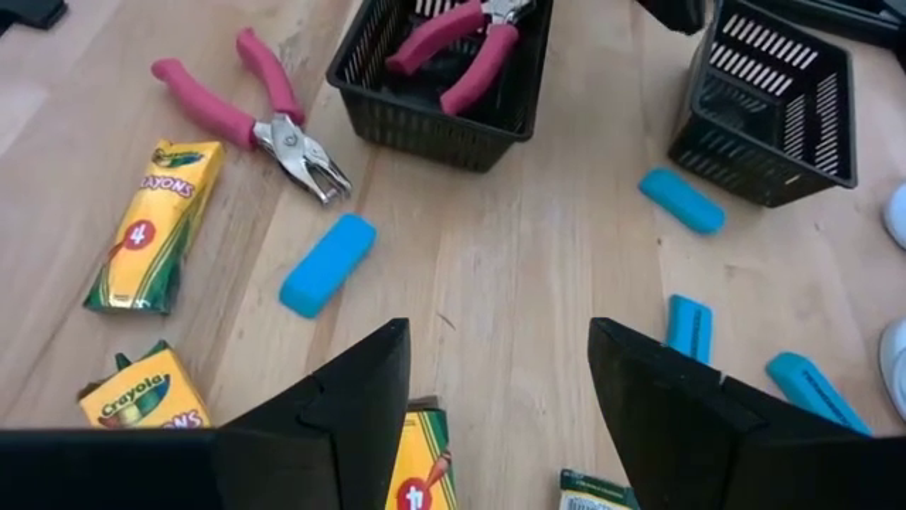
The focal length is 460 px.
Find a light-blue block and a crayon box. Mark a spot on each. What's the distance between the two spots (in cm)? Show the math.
Light-blue block: pixel (326, 265), depth ≈ 23.4 cm
Crayon box: pixel (412, 488), depth ≈ 19.1 cm
Difference in the image plane ≈ 10.4 cm
Depth difference = 23.4 − 19.1 = 4.3 cm
Total distance = √(difference in the image plane² + depth difference²) = √(10.4² + 4.3²) = 11.3 cm
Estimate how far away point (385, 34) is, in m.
0.299
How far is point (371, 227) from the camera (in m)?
0.250
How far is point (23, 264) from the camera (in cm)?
21.6
